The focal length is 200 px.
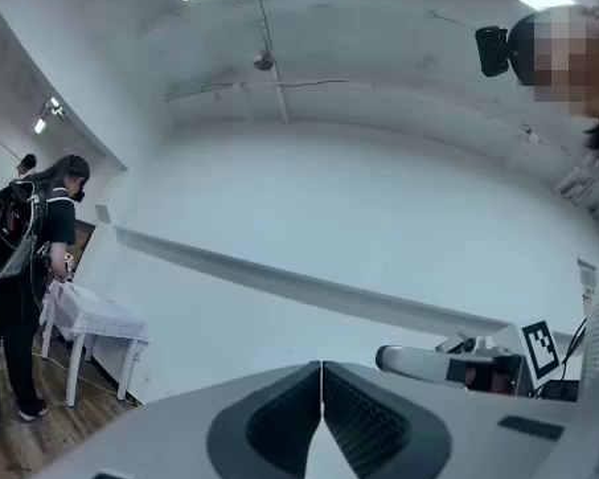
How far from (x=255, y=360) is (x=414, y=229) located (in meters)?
1.33

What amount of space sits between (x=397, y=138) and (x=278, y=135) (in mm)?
1079

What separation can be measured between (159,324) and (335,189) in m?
1.68

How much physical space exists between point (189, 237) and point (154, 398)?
126.5 centimetres

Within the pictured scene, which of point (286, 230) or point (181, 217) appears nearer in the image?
point (286, 230)

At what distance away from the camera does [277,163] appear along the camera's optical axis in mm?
1625

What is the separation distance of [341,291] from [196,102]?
245.0 cm

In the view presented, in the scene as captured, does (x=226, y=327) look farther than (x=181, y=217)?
No

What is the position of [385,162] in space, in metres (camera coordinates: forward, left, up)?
(1.463, -0.669, 0.629)

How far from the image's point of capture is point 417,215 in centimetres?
121.8

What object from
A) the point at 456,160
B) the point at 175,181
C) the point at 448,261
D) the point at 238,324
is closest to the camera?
the point at 448,261

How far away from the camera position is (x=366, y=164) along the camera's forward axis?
4.835 ft

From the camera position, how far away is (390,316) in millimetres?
1109

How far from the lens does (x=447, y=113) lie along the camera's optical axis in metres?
1.25

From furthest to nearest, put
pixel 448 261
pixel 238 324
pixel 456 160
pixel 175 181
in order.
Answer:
pixel 175 181
pixel 456 160
pixel 238 324
pixel 448 261

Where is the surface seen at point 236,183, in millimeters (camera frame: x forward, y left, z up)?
(1602, 519, 463)

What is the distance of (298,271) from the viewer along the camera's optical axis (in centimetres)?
117.7

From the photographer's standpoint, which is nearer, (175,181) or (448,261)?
(448,261)

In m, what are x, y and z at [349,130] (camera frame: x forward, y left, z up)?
(1.690, -0.439, 1.006)

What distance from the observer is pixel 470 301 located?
90.7 centimetres

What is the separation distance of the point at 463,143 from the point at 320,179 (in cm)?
136.5

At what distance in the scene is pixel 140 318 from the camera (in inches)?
53.18

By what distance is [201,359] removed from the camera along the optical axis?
116.2 centimetres
